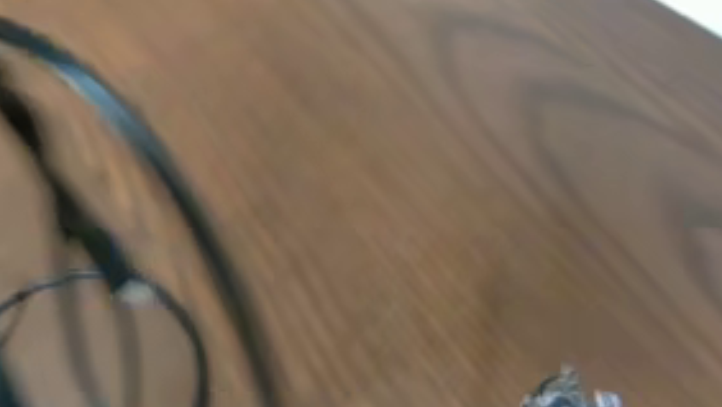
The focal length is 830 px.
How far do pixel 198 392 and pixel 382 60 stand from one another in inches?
10.03

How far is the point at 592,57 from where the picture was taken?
54.6cm

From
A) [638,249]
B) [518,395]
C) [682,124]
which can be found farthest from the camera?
[682,124]

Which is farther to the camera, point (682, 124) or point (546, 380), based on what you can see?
point (682, 124)

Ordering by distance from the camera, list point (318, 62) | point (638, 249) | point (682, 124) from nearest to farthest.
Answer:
point (638, 249)
point (682, 124)
point (318, 62)

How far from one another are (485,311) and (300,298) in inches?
3.98

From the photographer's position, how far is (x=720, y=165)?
493 millimetres

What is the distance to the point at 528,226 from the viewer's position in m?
0.49

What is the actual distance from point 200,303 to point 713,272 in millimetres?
272

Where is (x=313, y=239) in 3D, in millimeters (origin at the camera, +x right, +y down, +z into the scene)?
(-30, 22, 507)

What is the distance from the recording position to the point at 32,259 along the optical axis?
532 millimetres

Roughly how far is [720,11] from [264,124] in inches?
10.86

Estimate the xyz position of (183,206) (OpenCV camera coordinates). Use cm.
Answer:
(-11.5, 0.2, 52.5)

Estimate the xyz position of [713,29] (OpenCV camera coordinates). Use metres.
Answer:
(0.202, -0.103, 0.541)

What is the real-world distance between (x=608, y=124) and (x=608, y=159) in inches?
0.99

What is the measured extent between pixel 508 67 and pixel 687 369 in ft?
0.69

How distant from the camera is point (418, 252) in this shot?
1.615 ft

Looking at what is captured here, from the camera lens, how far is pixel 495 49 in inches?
22.18

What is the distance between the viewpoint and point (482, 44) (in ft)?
1.86

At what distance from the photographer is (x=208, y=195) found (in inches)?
21.16

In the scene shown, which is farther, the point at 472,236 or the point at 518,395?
the point at 472,236

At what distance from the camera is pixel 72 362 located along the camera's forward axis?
19.14 inches
